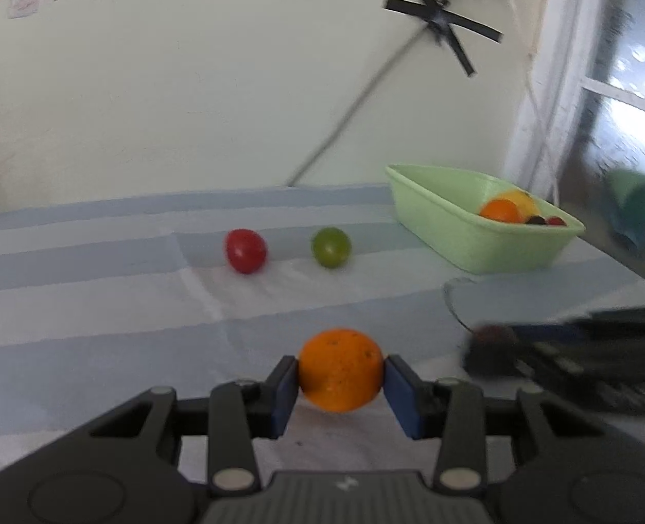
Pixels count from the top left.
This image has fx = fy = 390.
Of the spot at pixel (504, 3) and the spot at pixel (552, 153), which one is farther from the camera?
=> The spot at pixel (552, 153)
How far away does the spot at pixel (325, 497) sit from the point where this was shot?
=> 5cm
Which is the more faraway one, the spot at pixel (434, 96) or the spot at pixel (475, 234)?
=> The spot at pixel (434, 96)
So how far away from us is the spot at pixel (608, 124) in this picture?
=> 48cm
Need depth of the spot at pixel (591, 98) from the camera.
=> 50cm
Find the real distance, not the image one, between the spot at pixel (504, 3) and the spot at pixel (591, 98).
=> 22cm
